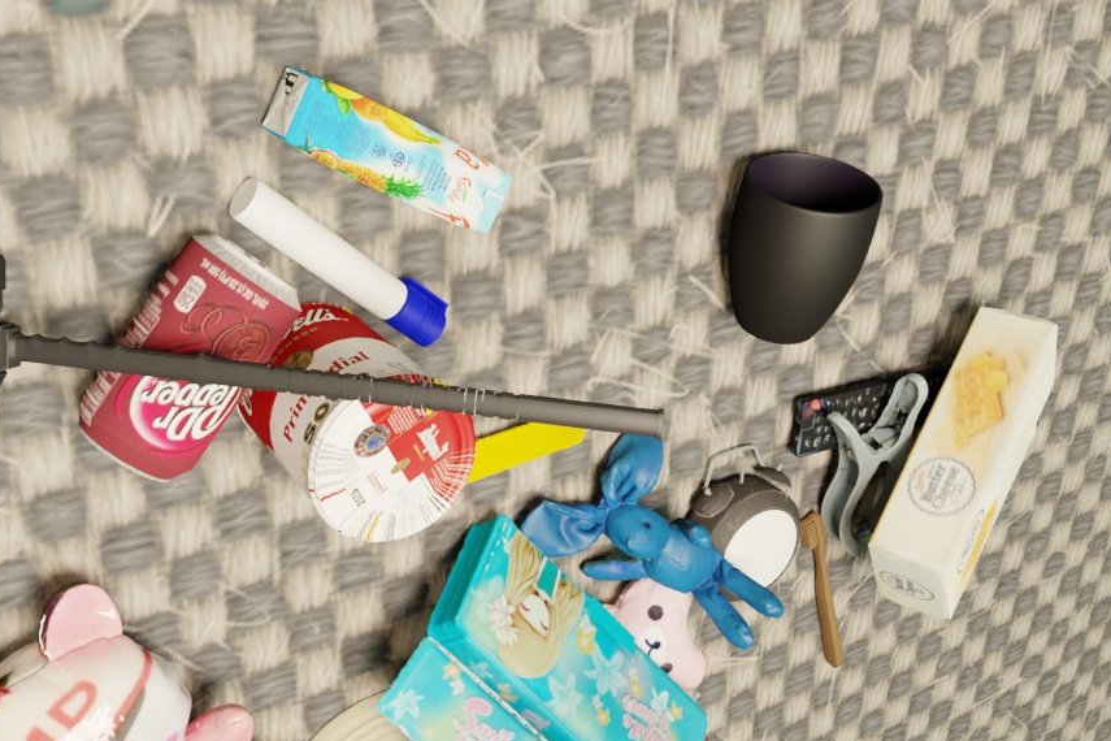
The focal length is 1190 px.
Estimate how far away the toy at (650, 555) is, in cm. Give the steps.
Edge pixels: (602, 467), (751, 648)
True size across the line of sight ≈ 15.3 cm
Size in the image = √((751 - 602)² + (648 - 467)²) = 234 px
Distance from the camera = focal length · true size / size in the image = 1190 · 15.3 / 234 = 77.8 cm
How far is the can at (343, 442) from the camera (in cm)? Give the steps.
Edge pixels: (278, 346), (448, 511)
True size across the line of sight ≈ 12.1 cm
Size in the image = √((448 - 278)² + (511 - 346)²) = 237 px
Distance from the camera = focal length · true size / size in the image = 1190 · 12.1 / 237 = 60.8 cm
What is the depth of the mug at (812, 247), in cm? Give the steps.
Edge pixels: (800, 151), (800, 343)
True size across the line of sight ≈ 12.0 cm
Size in the image = 343 - 151 = 192 px
Distance from the camera = focal length · true size / size in the image = 1190 · 12.0 / 192 = 74.4 cm
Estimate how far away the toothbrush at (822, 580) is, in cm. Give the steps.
Edge pixels: (809, 511), (839, 667)
True size across the line of sight ≈ 12.7 cm
Size in the image = √((839 - 809)² + (667 - 511)²) = 159 px
Distance from the camera = focal length · true size / size in the image = 1190 · 12.7 / 159 = 95.1 cm
